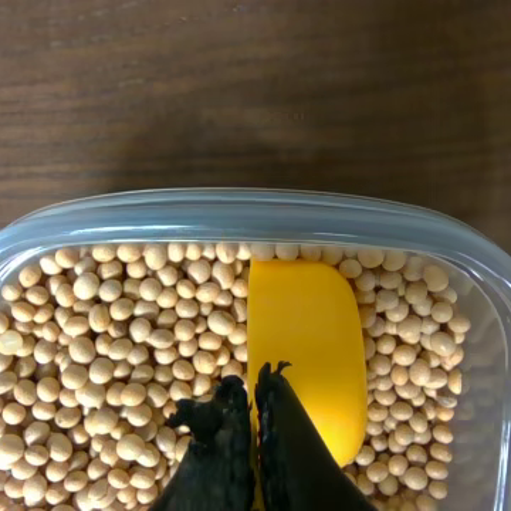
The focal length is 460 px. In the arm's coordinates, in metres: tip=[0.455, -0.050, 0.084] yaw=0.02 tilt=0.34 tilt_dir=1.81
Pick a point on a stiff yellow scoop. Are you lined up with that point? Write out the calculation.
Stiff yellow scoop: at (303, 307)
Where the gripper would land: (249, 364)
Gap right in the image ≈ 0.014 m
Gap up in the image ≈ 0.019 m
Image right, in the arm's axes = (cos(yaw), sin(yaw)) = (cos(0.02), sin(0.02)) = (1.000, 0.020)
Image up, in the arm's axes = (-sin(yaw), cos(yaw)) = (-0.020, 1.000)
Move = gap right × image right + gap up × image up = 0.014 × (1.000, 0.020) + 0.019 × (-0.020, 1.000) = (0.014, 0.019) m
Target = tip + move = (0.455, -0.050) + (0.014, 0.019) = (0.469, -0.031) m
Length of the move = √(0.014² + 0.019²) = 0.024 m
Lined up (within 0.02 m)? 0.024 ≥ 0.02, so no
